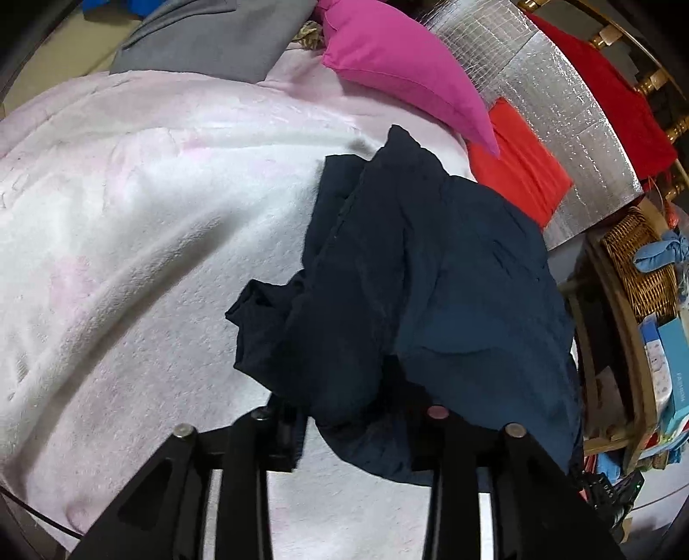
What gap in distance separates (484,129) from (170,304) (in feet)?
1.79

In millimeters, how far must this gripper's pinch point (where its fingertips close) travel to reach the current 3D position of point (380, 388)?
32

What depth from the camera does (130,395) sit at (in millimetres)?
93

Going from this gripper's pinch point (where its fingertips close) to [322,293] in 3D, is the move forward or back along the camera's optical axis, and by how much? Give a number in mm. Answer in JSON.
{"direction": "back", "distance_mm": 37}

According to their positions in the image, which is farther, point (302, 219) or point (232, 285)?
point (302, 219)

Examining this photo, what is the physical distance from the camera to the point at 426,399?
0.08 m

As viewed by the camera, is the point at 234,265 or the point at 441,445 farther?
the point at 234,265

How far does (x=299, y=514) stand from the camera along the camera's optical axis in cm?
10.9

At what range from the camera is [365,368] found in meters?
0.10

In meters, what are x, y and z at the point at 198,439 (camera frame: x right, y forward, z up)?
(-0.045, 0.064, -0.045)

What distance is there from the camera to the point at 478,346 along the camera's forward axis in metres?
0.14

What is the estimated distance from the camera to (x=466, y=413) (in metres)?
0.12

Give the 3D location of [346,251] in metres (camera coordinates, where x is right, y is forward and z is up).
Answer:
(0.001, 0.110, 0.018)

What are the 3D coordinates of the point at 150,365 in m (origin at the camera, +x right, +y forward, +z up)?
(-0.099, 0.105, -0.036)

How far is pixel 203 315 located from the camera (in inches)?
5.15

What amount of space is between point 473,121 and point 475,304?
409mm

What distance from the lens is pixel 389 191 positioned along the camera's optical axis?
0.16 meters

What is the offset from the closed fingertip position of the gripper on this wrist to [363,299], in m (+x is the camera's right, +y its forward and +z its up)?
(0.008, -0.026, 0.033)

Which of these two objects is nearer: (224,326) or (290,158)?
(224,326)

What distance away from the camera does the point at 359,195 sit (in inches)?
5.40

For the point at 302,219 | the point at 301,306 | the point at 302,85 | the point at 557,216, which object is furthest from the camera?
the point at 557,216

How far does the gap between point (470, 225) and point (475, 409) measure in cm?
16.4

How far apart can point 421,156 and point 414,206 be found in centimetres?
10.5

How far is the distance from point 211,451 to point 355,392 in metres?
0.06

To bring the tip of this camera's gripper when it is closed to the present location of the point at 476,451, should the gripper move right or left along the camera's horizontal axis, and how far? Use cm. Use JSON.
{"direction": "right", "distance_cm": 4.0}

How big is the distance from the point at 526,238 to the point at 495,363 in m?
0.18

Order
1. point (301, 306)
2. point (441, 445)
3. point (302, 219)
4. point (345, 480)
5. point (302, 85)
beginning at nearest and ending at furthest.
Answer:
point (441, 445) < point (301, 306) < point (345, 480) < point (302, 219) < point (302, 85)
